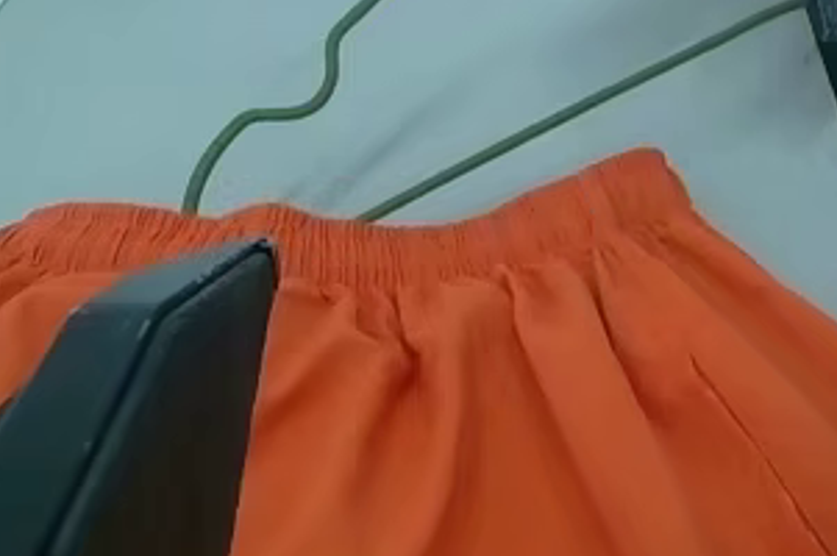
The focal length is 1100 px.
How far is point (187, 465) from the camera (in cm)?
8.0
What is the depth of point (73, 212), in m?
0.361
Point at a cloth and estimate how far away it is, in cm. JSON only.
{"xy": [610, 551], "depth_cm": 25.5}
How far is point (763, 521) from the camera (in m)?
0.254
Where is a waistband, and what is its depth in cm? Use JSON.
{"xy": [624, 193], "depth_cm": 35.2}
